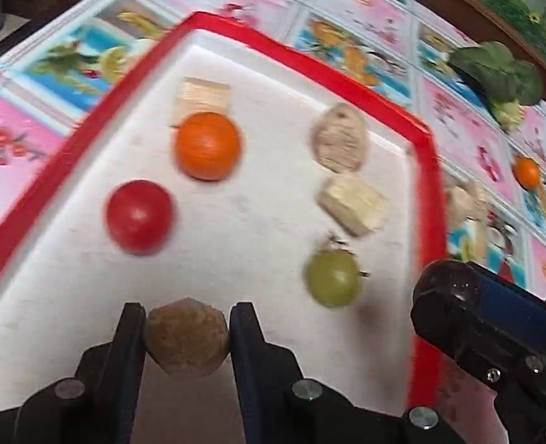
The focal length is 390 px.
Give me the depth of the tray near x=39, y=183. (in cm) Depth: 13.7 centimeters.
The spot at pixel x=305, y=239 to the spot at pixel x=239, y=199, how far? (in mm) It's about 41 millimeters.
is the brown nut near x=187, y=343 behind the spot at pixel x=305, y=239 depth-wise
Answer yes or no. No
